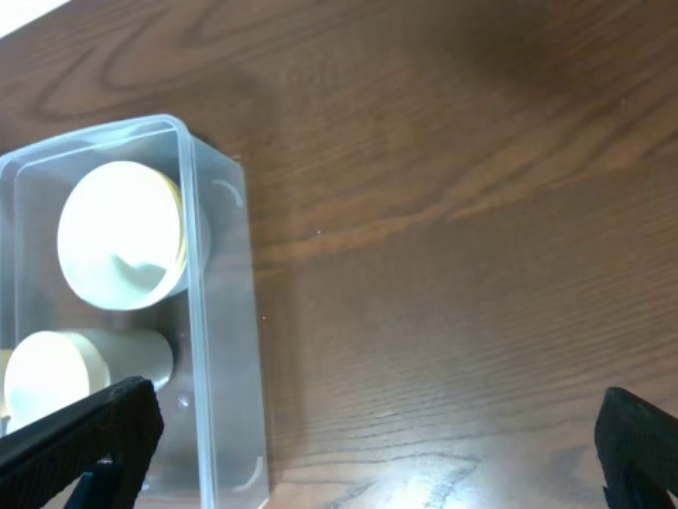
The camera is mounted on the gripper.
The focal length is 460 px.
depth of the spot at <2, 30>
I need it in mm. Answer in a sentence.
The picture puts the spot at <2, 30> at a depth of 519 mm.
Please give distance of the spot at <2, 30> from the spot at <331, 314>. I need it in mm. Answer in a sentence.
The real-world distance between the spot at <2, 30> and the spot at <331, 314> is approximately 484 mm.
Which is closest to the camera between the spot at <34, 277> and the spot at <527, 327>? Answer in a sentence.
Of the spot at <34, 277> and the spot at <527, 327>, nearest the camera position is the spot at <527, 327>.
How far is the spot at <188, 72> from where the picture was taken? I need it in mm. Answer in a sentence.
The camera sees the spot at <188, 72> at a depth of 441 mm.
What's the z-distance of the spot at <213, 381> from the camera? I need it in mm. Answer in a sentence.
From the look of it, the spot at <213, 381> is 340 mm from the camera.
